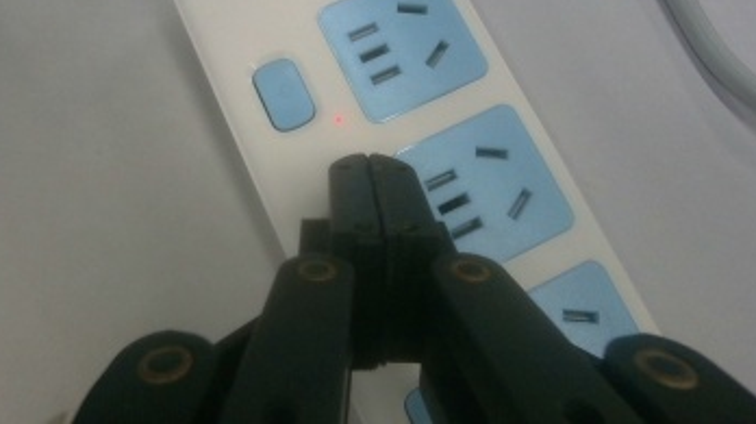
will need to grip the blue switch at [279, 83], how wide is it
1.1 cm
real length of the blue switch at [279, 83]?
1.8 cm
